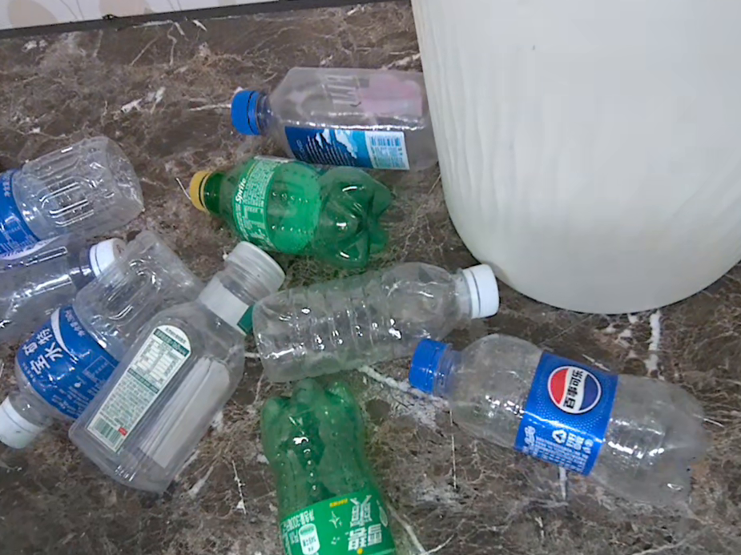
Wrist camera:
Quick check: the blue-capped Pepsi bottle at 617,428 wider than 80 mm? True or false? false
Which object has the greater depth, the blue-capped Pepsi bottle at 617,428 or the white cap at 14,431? white cap
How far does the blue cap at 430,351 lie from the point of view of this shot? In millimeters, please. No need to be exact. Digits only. 326
